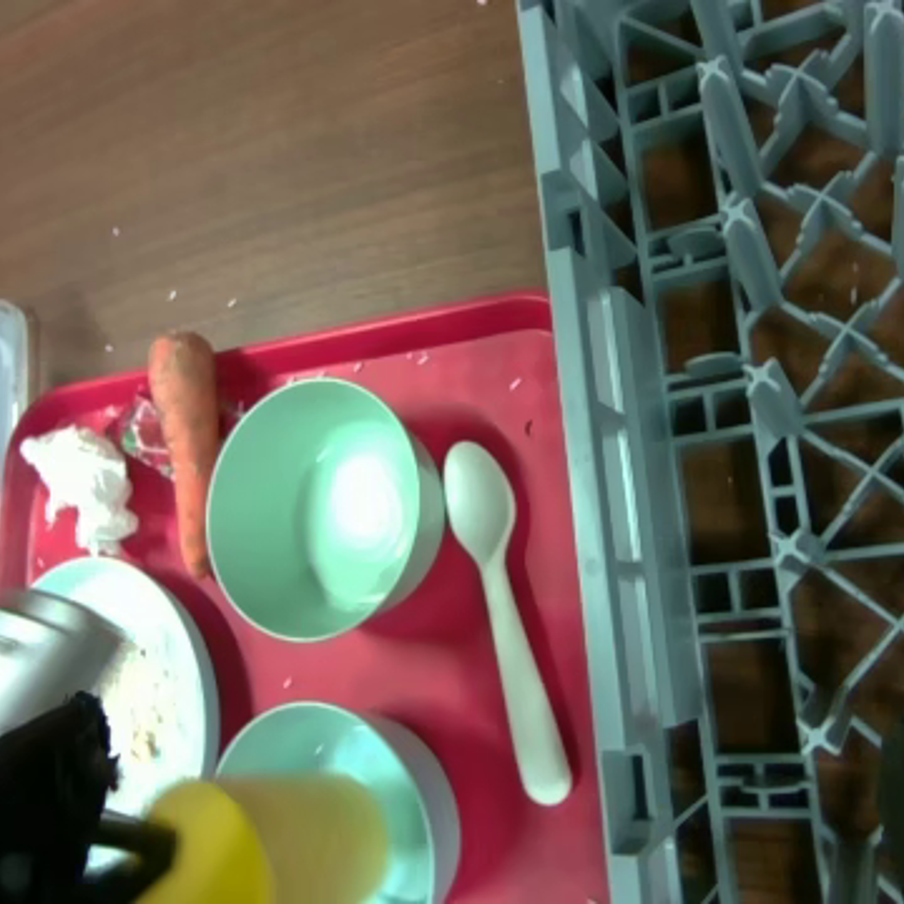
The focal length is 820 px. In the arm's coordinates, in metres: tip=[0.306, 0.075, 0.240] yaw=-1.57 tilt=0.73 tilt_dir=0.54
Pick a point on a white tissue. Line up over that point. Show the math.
White tissue: at (76, 460)
Spot straight below the gripper: (757, 649)
Offset right in the picture ≈ -0.354 m
Offset up in the picture ≈ 0.092 m
Picture right, in the arm's axes = (cos(yaw), sin(yaw)) = (cos(-1.57), sin(-1.57)) = (0.001, -1.000)
Picture up, in the arm's axes = (-sin(yaw), cos(yaw)) = (1.000, 0.001)
Move = offset right * picture right + offset up * picture up = -0.354 * (0.001, -1.000) + 0.092 * (1.000, 0.001) = (0.092, 0.354) m
New position = tip + move = (0.306, 0.075) + (0.092, 0.354) = (0.398, 0.429) m
Length of the move = sqrt(0.092^2 + 0.354^2) = 0.366 m
Lined up to begin with (within 0.02 m)? 0.366 >= 0.02, so no
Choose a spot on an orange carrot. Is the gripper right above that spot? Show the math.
Orange carrot: at (182, 352)
Spot straight below the gripper: (757, 649)
Offset right in the picture ≈ -0.275 m
Offset up in the picture ≈ 0.143 m
Picture right, in the arm's axes = (cos(yaw), sin(yaw)) = (cos(-1.57), sin(-1.57)) = (0.001, -1.000)
Picture up, in the arm's axes = (-sin(yaw), cos(yaw)) = (1.000, 0.001)
Move = offset right * picture right + offset up * picture up = -0.275 * (0.001, -1.000) + 0.143 * (1.000, 0.001) = (0.143, 0.275) m
New position = tip + move = (0.306, 0.075) + (0.143, 0.275) = (0.449, 0.350) m
Length of the move = sqrt(0.143^2 + 0.275^2) = 0.310 m
Lined up (within 0.02 m)? 0.310 >= 0.02, so no
